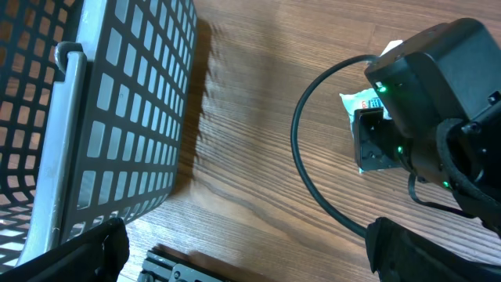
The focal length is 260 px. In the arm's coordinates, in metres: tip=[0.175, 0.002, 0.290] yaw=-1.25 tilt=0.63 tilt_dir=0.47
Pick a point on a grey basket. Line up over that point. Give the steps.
Grey basket: pixel (106, 178)
Going straight down, the gripper lands at: (271, 195)
Gap right in the picture ≈ -0.127 m
Gap up in the picture ≈ 0.020 m
Picture right, in the arm's axes = (cos(yaw), sin(yaw)) = (cos(-1.25), sin(-1.25)) = (0.315, -0.949)
Picture up, in the arm's axes = (-sin(yaw), cos(yaw)) = (0.949, 0.315)
Move = gap right · picture right + gap up · picture up = -0.127 · (0.315, -0.949) + 0.020 · (0.949, 0.315) = (-0.021, 0.127) m
Target = tip + move = (0.175, 0.002) + (-0.021, 0.127) = (0.154, 0.129) m
Length of the move = √((-0.021)² + 0.127²) = 0.129 m
Lined up before moving (within 0.02 m)? 0.129 ≥ 0.02, so no
